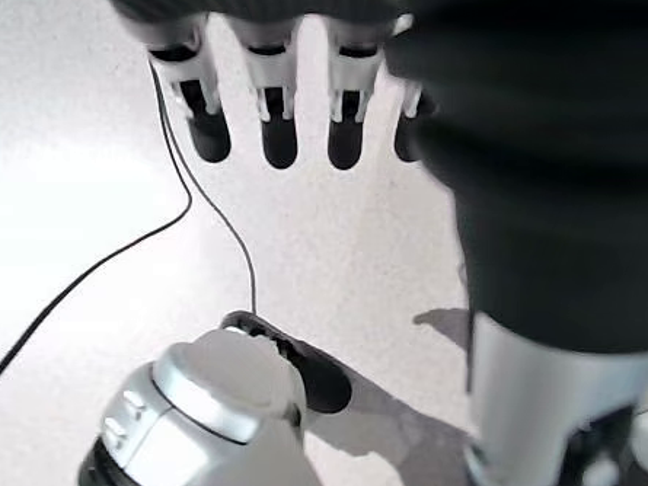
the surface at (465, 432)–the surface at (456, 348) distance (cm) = 10.7
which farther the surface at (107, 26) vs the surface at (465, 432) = surface at (107, 26)
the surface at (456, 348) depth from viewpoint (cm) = 58.0
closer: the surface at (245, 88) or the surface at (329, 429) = surface at (329, 429)
